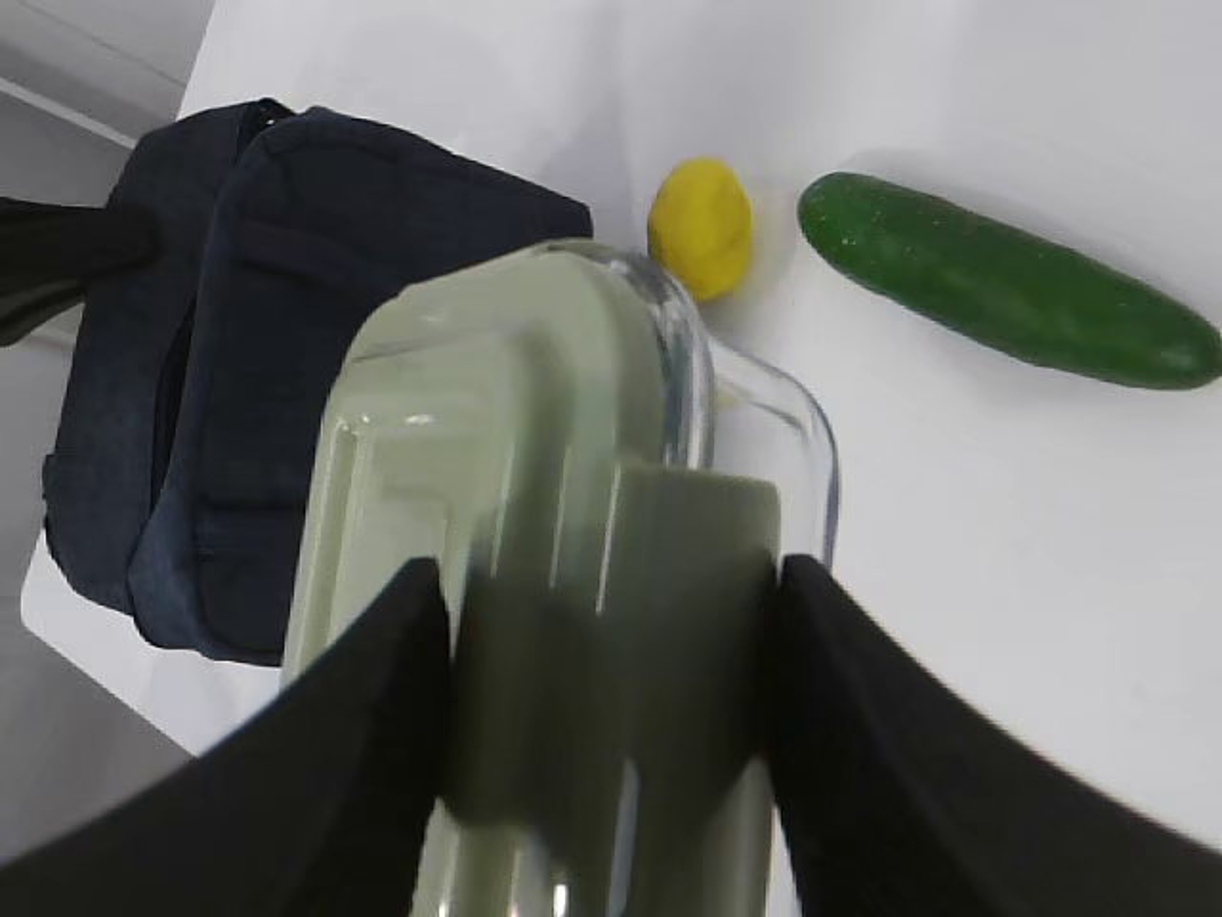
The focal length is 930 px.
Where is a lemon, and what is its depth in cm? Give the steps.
Location: (701, 209)
Opposite edges: (699, 159), (699, 300)
Apparent span = 300 - 159 = 141 px
True span ≈ 6.6 cm
Distance = focal length × true span / apparent span = 930 × 6.6 / 141 = 43.5 cm
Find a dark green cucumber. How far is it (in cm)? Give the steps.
Location: (1016, 291)
Opposite edges: (987, 345), (1031, 235)
Apparent span = √((1031 - 987)² + (345 - 235)²) = 118 px
True span ≈ 4.2 cm
Distance = focal length × true span / apparent span = 930 × 4.2 / 118 = 33.1 cm
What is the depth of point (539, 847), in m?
0.098
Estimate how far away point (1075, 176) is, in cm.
37.2
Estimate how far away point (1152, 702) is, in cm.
31.9
